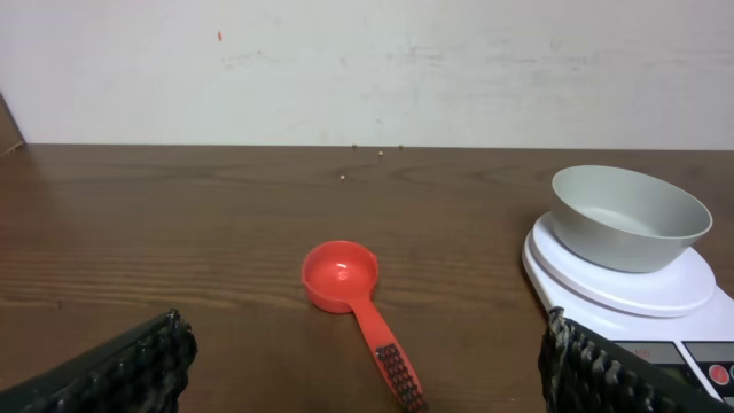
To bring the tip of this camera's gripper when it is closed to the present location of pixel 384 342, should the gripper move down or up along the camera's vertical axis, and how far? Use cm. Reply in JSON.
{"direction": "down", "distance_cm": 6.5}

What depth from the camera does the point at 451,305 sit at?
0.32m

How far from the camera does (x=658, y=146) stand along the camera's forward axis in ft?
2.05

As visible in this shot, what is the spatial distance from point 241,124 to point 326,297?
39.9cm

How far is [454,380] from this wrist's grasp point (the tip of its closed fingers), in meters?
0.20

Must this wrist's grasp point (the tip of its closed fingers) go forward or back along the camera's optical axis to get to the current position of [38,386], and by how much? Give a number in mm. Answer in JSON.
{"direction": "back", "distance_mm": 36}

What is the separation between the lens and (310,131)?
607 mm

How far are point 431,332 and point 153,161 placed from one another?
48.5cm

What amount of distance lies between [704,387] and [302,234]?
0.35m

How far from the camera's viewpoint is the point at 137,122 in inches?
23.45

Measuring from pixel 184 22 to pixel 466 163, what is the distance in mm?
452

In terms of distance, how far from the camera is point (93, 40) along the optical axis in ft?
1.74

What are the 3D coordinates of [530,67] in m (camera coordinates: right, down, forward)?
(0.241, -0.210, 0.554)

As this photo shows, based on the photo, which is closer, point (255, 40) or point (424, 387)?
point (424, 387)

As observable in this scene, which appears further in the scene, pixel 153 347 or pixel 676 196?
pixel 676 196

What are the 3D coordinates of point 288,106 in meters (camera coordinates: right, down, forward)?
(-0.128, -0.158, 0.584)

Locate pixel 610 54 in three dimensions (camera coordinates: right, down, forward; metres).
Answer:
(0.357, -0.226, 0.546)

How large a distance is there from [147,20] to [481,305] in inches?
22.47

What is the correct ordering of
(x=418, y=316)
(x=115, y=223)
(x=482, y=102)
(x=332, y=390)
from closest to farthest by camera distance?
1. (x=332, y=390)
2. (x=418, y=316)
3. (x=115, y=223)
4. (x=482, y=102)

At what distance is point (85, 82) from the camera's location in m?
0.56

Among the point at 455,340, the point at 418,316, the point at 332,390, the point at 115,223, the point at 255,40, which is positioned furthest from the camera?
the point at 255,40

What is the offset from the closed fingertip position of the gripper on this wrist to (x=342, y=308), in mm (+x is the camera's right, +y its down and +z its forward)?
(-22, 49, 212)

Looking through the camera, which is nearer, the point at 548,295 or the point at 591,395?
the point at 591,395

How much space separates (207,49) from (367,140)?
273mm

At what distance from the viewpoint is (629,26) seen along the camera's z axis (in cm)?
52.5

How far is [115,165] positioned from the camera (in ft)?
1.78

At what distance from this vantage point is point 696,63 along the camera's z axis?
21.80 inches
